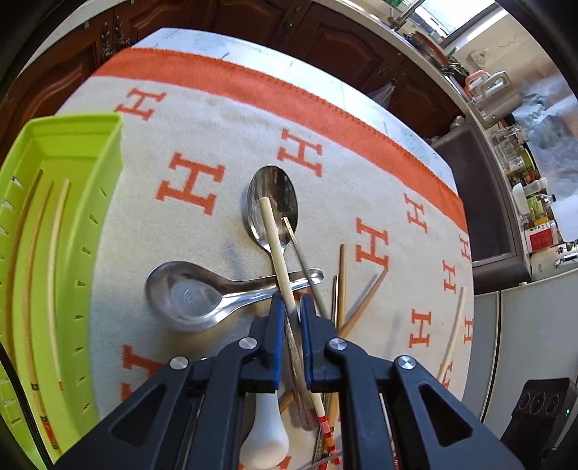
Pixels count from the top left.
1. Camera-to-point at 145,110 range?
a. 149 mm
b. 50 mm
c. 87 mm
d. 29 mm
a
2. which one is more distant the point at 271,94 or the point at 206,325
a. the point at 206,325
b. the point at 271,94
b
3. Tell me the distance from the viewpoint to the point at 109,349.
a. 100 mm
b. 148 mm
c. 220 mm
a
4. Estimate the distance from the camera to the point at 446,239.
a. 286 mm
b. 400 mm
a
5. What distance separates the point at 161,259 from the camera?
a. 132 mm
b. 40 mm
c. 73 mm
d. 242 mm
a
